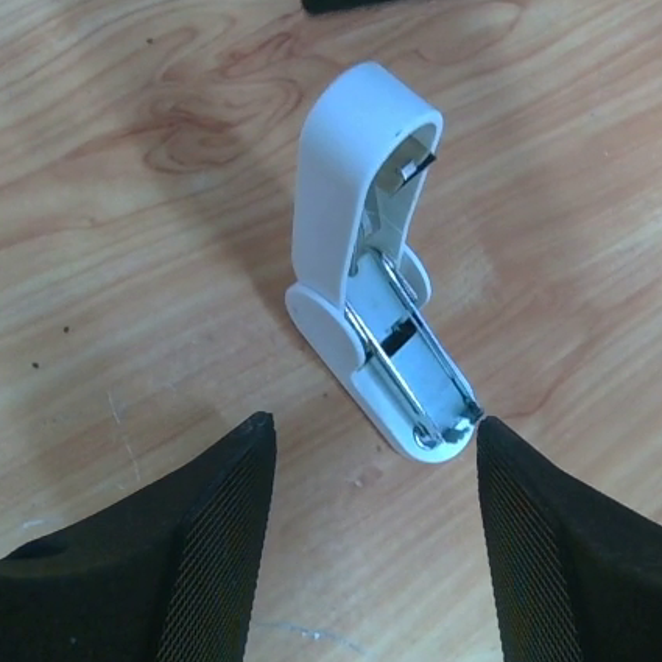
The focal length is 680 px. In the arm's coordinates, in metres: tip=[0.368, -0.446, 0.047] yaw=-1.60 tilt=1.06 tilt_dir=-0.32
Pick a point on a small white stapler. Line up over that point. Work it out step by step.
Small white stapler: pixel (371, 133)
Spot straight below the gripper: (318, 428)
Error right in the image ≈ -0.020 m (as if seen from straight overhead; perspective puts the point's pixel right of the landing spot)
Error up in the image ≈ 0.048 m
Image right, in the arm's axes = (cos(yaw), sin(yaw)) = (cos(-1.60), sin(-1.60)) = (-0.029, -1.000)
Image up, in the arm's axes = (-sin(yaw), cos(yaw)) = (1.000, -0.029)
Move = error right × image right + error up × image up = -0.020 × (-0.029, -1.000) + 0.048 × (1.000, -0.029) = (0.049, 0.019) m
Goal = tip + move = (0.368, -0.446) + (0.049, 0.019) = (0.417, -0.427) m
Length of the move = √(0.049² + 0.019²) = 0.053 m
Lined up already (within 0.02 m)? 0.053 ≥ 0.02, so no
